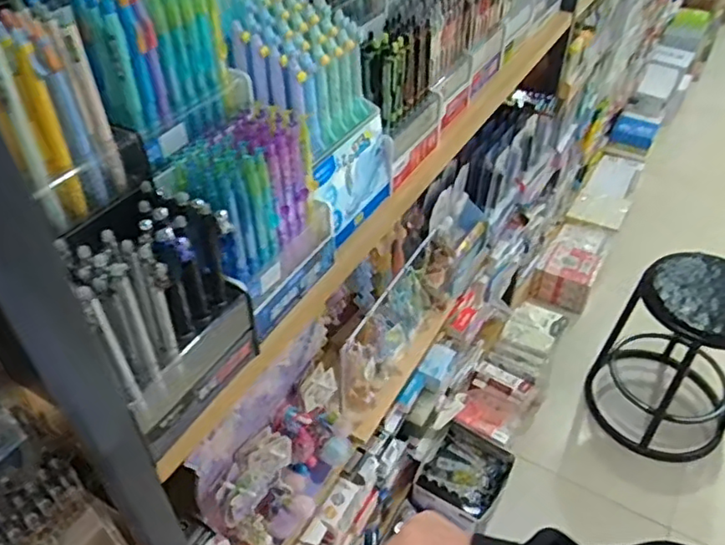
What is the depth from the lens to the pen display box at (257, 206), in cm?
56.8
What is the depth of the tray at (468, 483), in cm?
141.4
